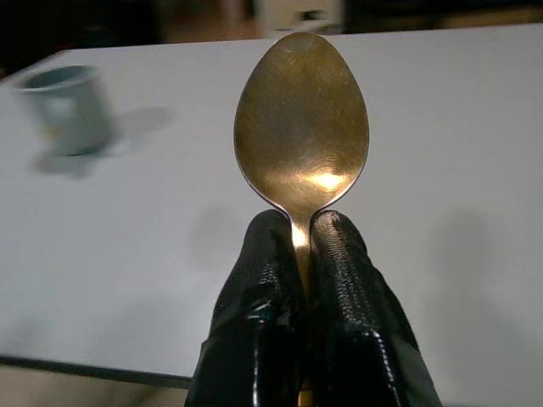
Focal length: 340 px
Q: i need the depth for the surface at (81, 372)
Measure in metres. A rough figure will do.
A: 0.19 metres
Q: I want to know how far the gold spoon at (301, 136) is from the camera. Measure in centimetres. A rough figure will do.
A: 11 centimetres
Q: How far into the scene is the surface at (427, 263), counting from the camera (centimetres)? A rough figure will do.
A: 23 centimetres
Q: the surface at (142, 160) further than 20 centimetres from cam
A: yes
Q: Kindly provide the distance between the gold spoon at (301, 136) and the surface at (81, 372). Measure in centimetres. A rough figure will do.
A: 18 centimetres
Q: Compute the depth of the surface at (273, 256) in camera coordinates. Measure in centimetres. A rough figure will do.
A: 7 centimetres
